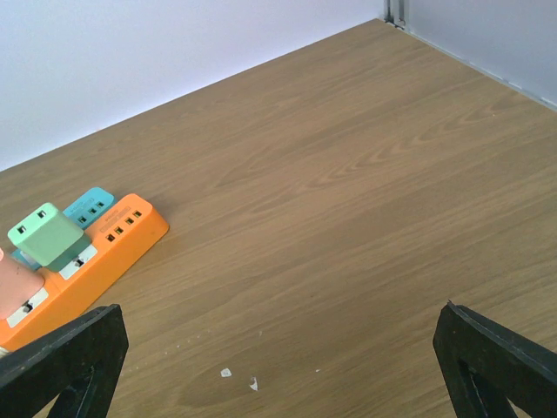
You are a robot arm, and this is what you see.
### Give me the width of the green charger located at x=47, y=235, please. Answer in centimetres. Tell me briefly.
Something like 4.9 centimetres.

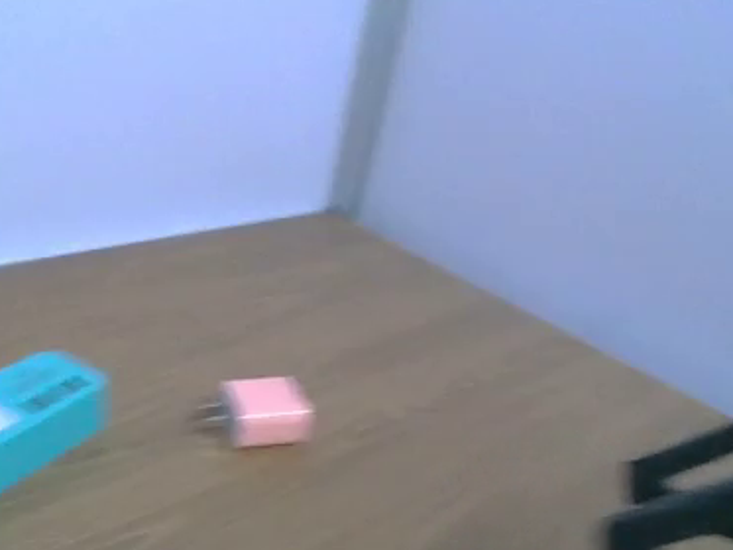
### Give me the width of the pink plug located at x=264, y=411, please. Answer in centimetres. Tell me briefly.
Something like 4.0 centimetres.

